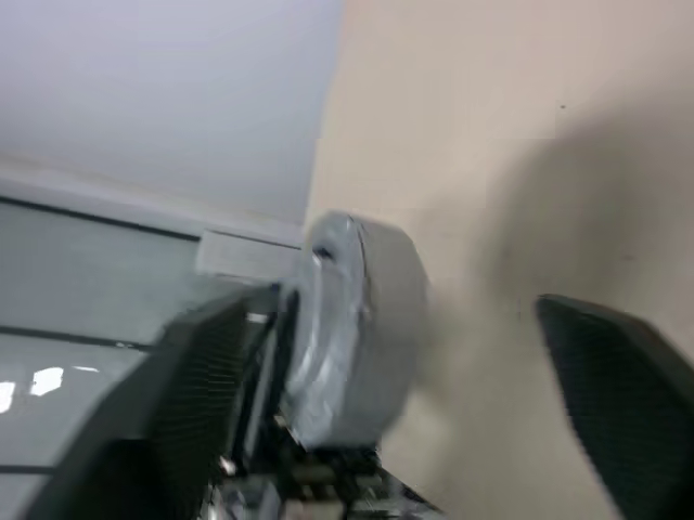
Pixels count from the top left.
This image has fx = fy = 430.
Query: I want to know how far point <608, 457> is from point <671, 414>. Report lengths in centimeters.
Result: 1.8 centimeters
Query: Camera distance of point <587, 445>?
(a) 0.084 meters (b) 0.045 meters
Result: (a) 0.084 meters
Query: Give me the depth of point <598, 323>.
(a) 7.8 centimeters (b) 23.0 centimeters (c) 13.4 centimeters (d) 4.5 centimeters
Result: (a) 7.8 centimeters
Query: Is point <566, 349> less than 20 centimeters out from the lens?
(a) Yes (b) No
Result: (a) Yes
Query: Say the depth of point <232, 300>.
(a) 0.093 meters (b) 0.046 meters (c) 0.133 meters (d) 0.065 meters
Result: (a) 0.093 meters
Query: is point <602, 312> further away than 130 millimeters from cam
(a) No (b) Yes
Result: (a) No
